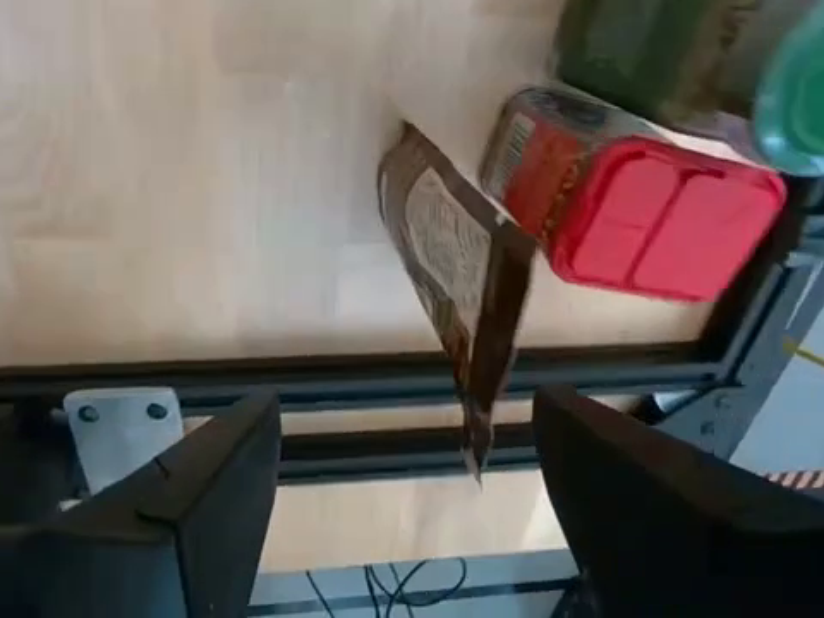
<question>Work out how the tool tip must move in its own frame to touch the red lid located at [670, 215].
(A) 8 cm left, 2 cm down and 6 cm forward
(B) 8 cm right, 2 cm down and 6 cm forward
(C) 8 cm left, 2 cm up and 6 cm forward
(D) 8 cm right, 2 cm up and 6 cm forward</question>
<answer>D</answer>
